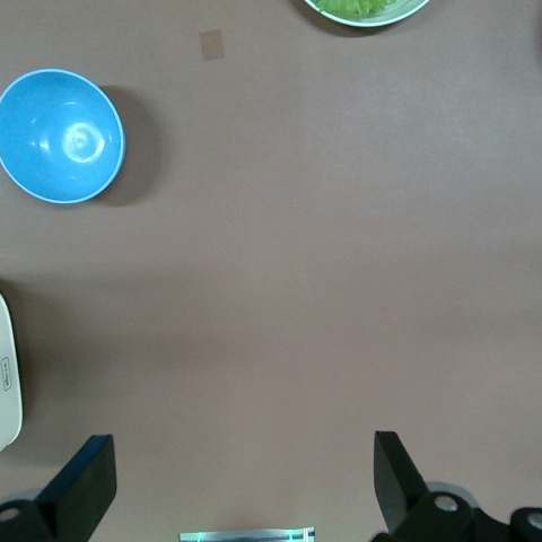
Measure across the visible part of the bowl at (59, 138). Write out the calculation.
True span ≈ 13.5 cm
Edges: (58, 69), (58, 202)
Span in pixels = 202 − 69 = 133 px
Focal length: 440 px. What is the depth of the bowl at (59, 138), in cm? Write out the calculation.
Depth = focal length × true span ÷ span in pixels = 440 × 13.5 ÷ 133 = 44.7 cm
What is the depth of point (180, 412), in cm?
57.8
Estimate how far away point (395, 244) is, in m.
0.537
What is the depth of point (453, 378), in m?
0.577
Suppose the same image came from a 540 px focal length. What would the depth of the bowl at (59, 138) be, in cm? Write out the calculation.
Depth = focal length × true span ÷ span in pixels = 540 × 13.5 ÷ 133 = 54.8 cm
